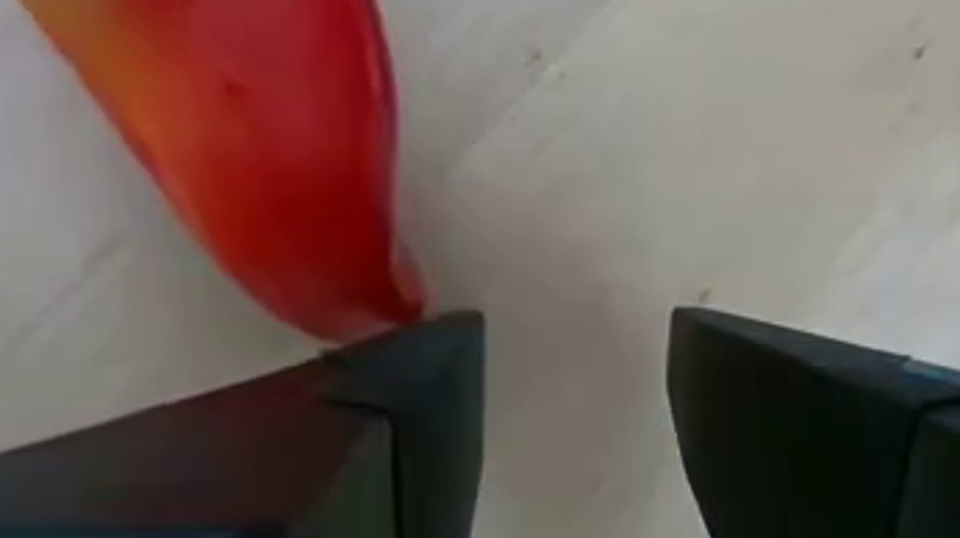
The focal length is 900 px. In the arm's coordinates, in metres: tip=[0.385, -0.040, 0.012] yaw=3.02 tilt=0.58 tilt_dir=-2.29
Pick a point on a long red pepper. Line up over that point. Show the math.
Long red pepper: at (190, 6)
Where the gripper would land: (568, 364)
Error right in the image ~ -0.046 m
Error up in the image ~ 0.035 m
Image right, in the arm's axes = (cos(yaw), sin(yaw)) = (cos(3.02), sin(3.02)) = (-0.993, 0.121)
Image up, in the arm's axes = (-sin(yaw), cos(yaw)) = (-0.121, -0.993)
Move = error right * image right + error up * image up = -0.046 * (-0.993, 0.121) + 0.035 * (-0.121, -0.993) = (0.041, -0.040) m
Target = tip + move = (0.385, -0.040) + (0.041, -0.040) = (0.426, -0.080) m
Length of the move = sqrt(0.041**2 + (-0.040)**2) = 0.057 m
Lined up before moving (within 0.02 m)? 0.057 >= 0.02, so no
